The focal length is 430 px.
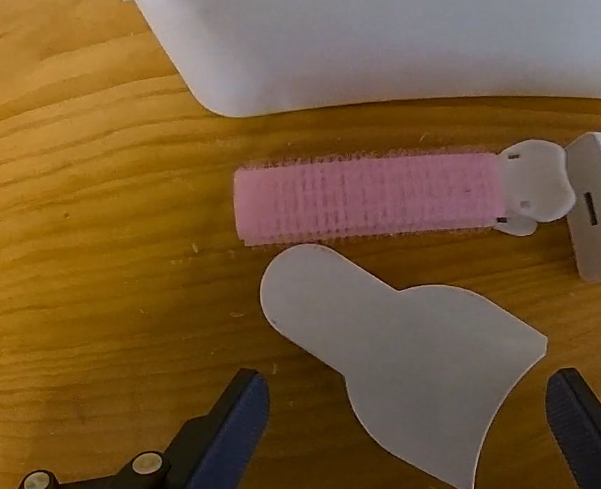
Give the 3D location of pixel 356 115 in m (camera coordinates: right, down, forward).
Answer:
(0.019, -0.047, 0.150)

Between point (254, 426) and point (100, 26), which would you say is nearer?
point (254, 426)

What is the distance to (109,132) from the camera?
151mm

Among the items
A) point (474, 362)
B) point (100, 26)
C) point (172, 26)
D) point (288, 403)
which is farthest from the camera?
point (100, 26)

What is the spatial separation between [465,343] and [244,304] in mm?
70

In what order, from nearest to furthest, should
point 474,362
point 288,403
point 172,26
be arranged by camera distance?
point 172,26, point 474,362, point 288,403

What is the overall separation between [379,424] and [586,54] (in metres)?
0.137

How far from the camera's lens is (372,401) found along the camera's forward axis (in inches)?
4.38

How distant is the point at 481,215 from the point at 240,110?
0.086 metres

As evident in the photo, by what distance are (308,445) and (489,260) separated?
8.9 cm

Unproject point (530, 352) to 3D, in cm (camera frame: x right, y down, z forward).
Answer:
(6.6, 3.2, 10.8)

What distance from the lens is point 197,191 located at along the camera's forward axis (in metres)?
0.145

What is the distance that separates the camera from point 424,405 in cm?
10.9

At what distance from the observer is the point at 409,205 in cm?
11.8

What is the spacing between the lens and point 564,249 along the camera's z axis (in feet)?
0.455

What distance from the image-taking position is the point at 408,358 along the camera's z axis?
113 millimetres

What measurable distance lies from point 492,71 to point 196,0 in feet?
0.324

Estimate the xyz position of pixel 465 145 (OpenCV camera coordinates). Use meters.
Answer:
(0.060, -0.038, 0.147)

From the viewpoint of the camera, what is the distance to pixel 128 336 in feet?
0.447

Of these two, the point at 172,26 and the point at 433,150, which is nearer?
the point at 172,26

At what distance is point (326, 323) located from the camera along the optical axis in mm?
118

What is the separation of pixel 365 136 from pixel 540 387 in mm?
111

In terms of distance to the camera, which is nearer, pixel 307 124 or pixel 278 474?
pixel 278 474
